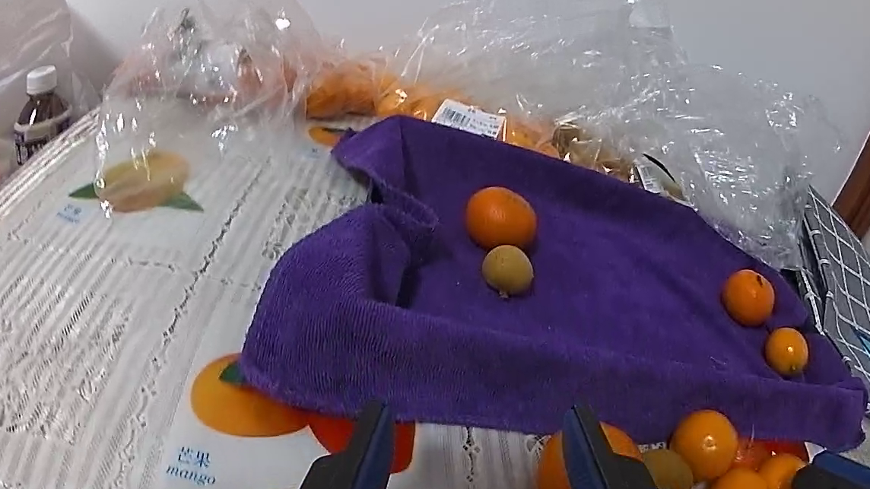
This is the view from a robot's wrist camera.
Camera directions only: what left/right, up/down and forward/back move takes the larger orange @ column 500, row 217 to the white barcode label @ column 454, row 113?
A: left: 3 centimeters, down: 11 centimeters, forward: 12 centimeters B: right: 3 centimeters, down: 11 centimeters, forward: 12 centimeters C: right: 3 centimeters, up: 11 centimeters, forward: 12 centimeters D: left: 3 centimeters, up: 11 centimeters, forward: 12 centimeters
D
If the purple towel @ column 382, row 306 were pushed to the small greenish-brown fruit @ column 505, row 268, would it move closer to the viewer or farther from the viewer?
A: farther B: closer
A
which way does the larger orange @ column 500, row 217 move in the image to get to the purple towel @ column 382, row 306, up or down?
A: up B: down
B
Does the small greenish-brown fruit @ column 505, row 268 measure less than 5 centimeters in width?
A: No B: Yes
B
